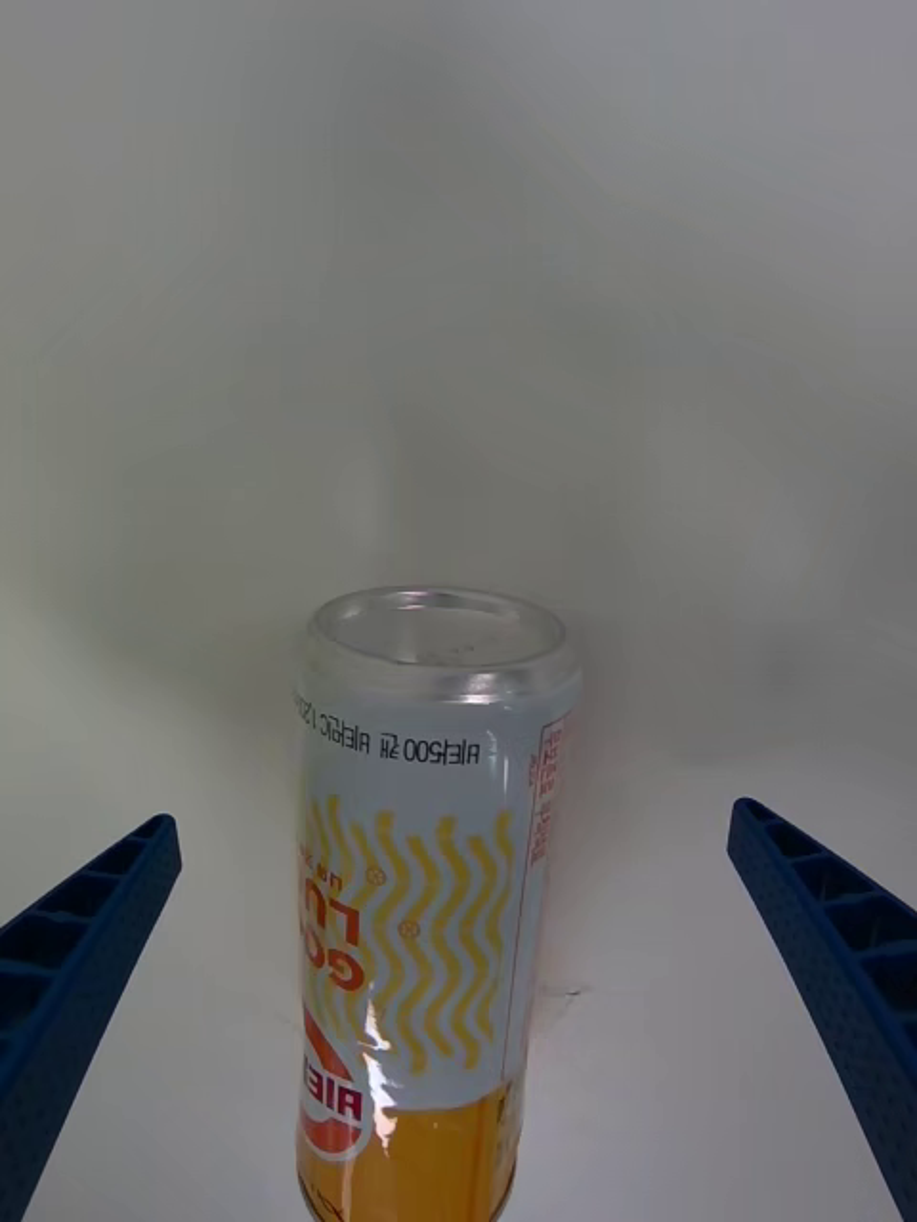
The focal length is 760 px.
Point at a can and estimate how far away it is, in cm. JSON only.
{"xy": [430, 896], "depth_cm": 12.7}
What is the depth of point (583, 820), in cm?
17.1
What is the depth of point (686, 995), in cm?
17.7
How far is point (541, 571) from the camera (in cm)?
15.7
